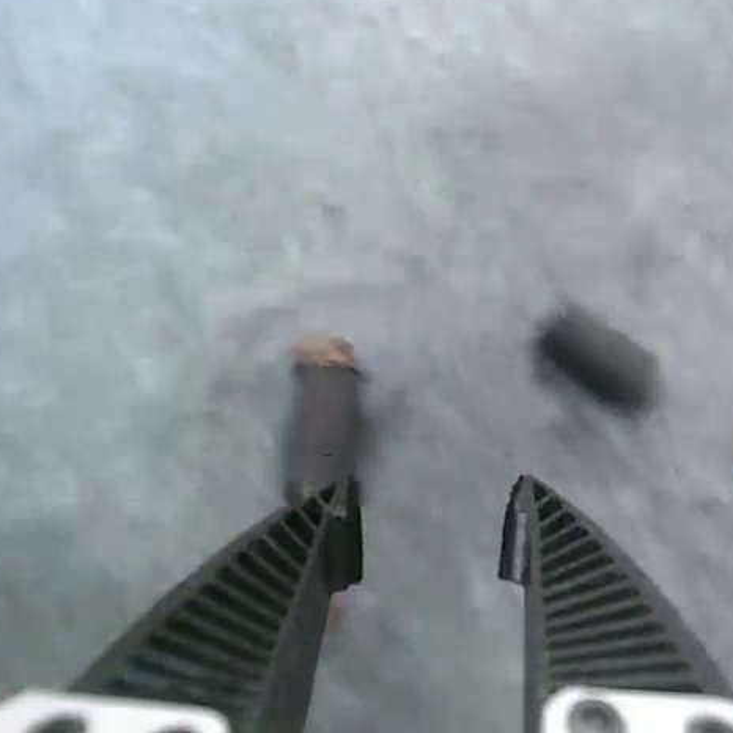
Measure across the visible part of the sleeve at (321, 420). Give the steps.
Physical size ≈ 2.0 cm
Edge pixels: (287, 417), (363, 424)
Size in the image = sqrt((363 - 287)^2 + (424 - 417)^2) = 76 px
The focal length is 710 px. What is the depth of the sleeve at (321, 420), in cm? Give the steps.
Depth = focal length * physical size / size in the image = 710 * 2.0 / 76 = 18.7 cm
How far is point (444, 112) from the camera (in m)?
0.253
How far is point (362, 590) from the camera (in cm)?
17.6
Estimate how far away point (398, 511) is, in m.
0.185
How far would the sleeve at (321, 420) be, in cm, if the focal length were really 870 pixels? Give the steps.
Depth = focal length * physical size / size in the image = 870 * 2.0 / 76 = 22.9 cm
